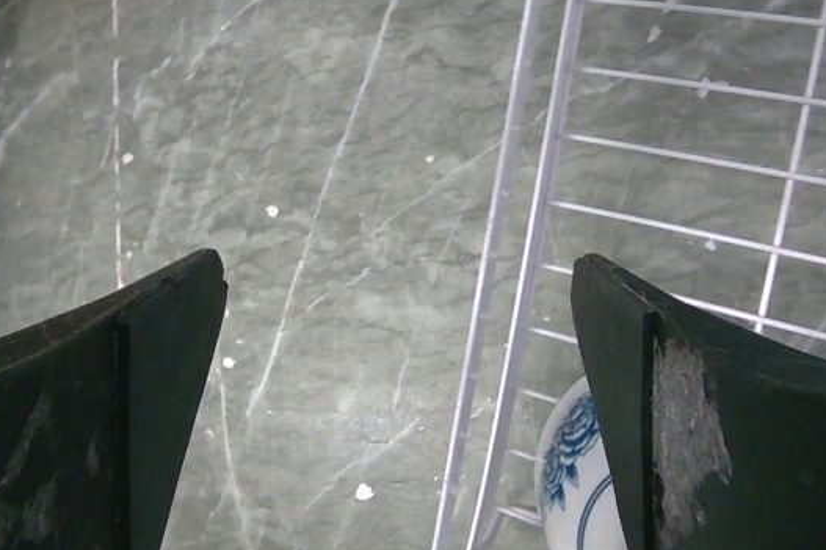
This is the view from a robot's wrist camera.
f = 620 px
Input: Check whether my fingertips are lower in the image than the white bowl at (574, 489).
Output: no
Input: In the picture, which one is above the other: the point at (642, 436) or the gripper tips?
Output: the gripper tips
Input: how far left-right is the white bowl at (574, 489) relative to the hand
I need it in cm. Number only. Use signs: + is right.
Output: +5.4
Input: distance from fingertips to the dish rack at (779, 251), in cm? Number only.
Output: 18.1
